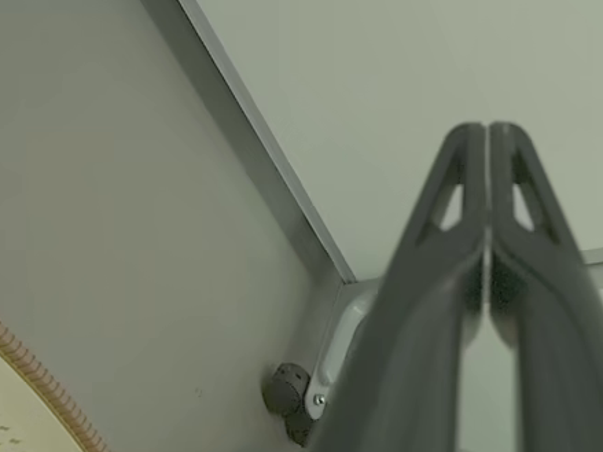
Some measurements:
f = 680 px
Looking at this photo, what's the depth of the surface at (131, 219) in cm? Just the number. 77
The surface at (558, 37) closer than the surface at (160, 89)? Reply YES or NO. YES
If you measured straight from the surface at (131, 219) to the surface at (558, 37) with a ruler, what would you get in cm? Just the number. 49
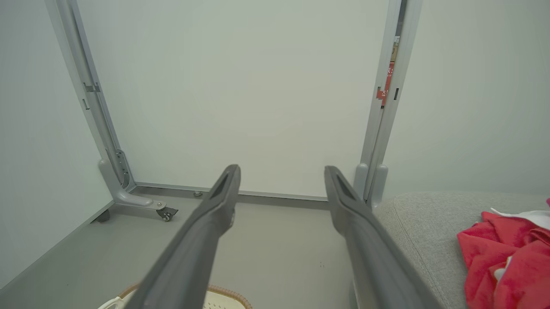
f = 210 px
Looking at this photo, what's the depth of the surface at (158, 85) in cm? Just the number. 72
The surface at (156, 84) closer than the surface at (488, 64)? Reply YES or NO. NO
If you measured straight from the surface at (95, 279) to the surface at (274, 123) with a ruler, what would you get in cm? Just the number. 73
